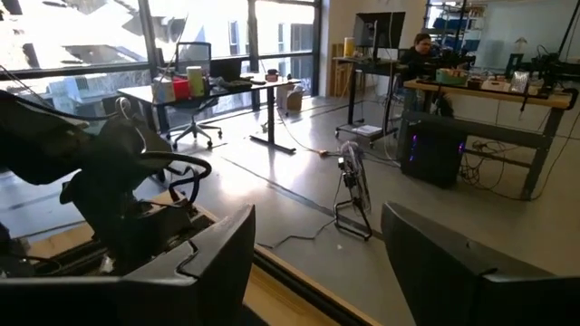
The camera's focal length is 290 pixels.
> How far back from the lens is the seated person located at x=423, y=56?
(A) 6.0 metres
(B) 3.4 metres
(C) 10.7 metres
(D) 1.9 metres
B
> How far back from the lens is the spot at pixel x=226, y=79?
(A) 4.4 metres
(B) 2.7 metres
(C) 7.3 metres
B
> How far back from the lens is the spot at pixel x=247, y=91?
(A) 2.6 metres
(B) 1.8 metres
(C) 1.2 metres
A
